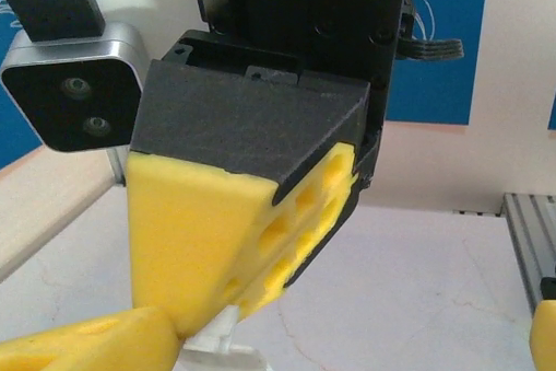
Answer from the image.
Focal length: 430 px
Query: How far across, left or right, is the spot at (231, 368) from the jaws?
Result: 3cm to the left.
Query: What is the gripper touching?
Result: A small white object is at the tips of the yellow fingers.
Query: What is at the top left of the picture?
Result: It is a silver and black camera with two round lenses.
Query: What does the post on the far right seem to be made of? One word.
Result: Metal
